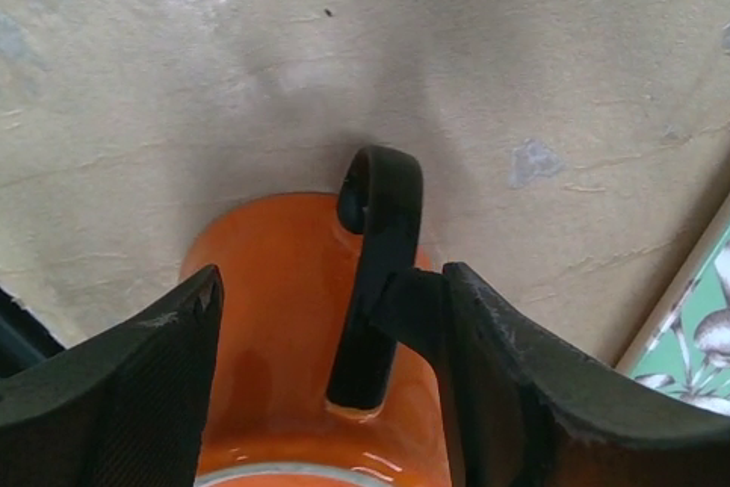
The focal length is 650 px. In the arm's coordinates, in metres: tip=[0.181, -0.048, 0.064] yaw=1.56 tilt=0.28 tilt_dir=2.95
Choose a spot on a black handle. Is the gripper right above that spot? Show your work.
Black handle: at (378, 204)
Spot straight below the gripper: (336, 190)
Offset right in the image ≈ 0.009 m
Offset up in the image ≈ 0.015 m, after correcting for the viewing angle (in raw pixels, the point is below the landing spot)
Image right, in the arm's axes = (cos(yaw), sin(yaw)) = (cos(1.56), sin(1.56)) = (0.011, 1.000)
Image up, in the arm's axes = (-sin(yaw), cos(yaw)) = (-1.000, 0.011)
Move = offset right × image right + offset up × image up = 0.009 × (0.011, 1.000) + 0.015 × (-1.000, 0.011) = (-0.015, 0.009) m
Target = tip + move = (0.181, -0.048) + (-0.015, 0.009) = (0.166, -0.039) m
Distance to move = √((-0.015)² + 0.009²) = 0.017 m
Lined up (within 0.02 m)? 0.017 < 0.02, so yes
